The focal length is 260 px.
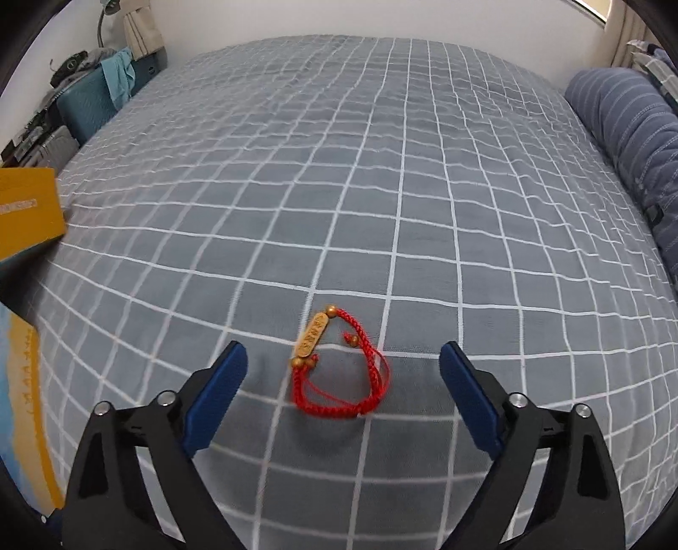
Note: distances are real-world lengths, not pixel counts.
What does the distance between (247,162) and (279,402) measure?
9.98 inches

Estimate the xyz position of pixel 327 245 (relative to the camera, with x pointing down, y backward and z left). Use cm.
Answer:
(-2.3, -19.4, 1.4)

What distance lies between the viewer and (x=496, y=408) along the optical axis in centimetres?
6.3

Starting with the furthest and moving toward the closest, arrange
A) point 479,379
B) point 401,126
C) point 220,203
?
1. point 401,126
2. point 220,203
3. point 479,379

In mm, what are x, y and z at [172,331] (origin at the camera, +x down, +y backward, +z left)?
(39, -153, 124)

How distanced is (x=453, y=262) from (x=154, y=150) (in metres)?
0.477

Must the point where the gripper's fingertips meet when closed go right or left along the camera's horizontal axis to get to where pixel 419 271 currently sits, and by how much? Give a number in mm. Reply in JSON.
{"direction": "right", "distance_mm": 51}

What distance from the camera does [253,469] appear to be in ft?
0.351

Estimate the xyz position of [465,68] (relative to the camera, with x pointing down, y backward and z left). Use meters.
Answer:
(-0.524, -0.449, -0.301)

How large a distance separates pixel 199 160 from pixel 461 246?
32.0 centimetres

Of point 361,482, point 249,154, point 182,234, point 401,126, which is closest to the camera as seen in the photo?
point 361,482

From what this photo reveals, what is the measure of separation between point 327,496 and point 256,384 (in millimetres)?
77

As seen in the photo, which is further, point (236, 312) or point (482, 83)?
point (482, 83)

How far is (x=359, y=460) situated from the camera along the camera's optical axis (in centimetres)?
11.3

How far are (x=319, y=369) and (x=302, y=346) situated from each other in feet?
0.055

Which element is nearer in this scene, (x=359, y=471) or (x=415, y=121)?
(x=359, y=471)

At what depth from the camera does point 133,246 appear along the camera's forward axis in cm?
19.6

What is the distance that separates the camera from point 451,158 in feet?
0.896

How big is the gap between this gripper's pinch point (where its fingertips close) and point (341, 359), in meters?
0.021

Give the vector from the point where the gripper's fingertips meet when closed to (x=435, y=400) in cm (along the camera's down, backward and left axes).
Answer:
(3.5, -0.1, -5.0)

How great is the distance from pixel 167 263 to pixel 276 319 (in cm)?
11.7

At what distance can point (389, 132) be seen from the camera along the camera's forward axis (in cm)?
29.9

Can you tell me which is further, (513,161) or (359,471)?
(513,161)

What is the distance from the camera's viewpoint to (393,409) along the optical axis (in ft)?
0.423

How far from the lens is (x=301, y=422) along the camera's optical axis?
0.409 feet

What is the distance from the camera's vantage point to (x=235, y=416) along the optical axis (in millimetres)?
125

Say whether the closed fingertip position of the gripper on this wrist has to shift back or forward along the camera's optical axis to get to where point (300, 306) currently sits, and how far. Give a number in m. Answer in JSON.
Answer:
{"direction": "forward", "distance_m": 0.037}
